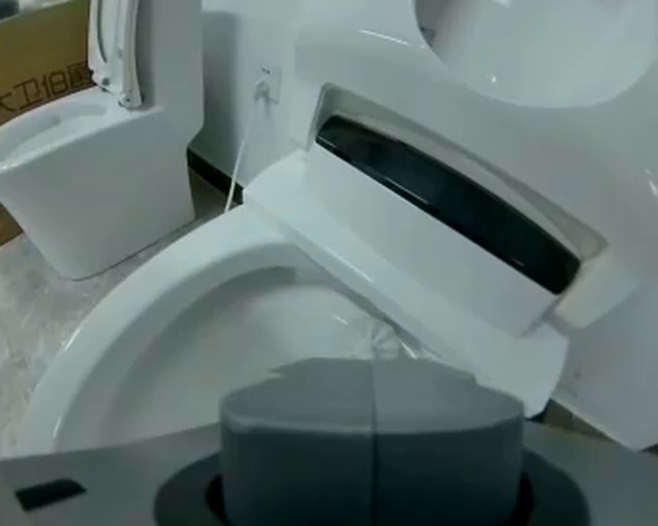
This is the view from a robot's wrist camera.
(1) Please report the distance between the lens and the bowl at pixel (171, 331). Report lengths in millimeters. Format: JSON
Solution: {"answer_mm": 300}
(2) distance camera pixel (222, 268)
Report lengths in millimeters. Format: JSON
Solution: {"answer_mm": 320}
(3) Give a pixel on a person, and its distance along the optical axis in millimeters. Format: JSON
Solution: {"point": null, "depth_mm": null}
